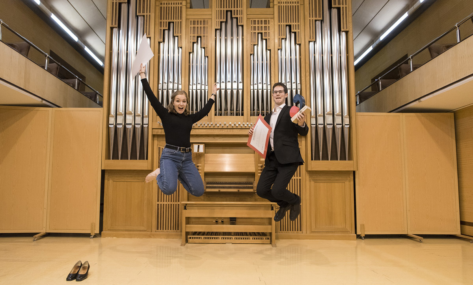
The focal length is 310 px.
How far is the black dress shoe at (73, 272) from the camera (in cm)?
309.4
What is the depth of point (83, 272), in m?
3.11
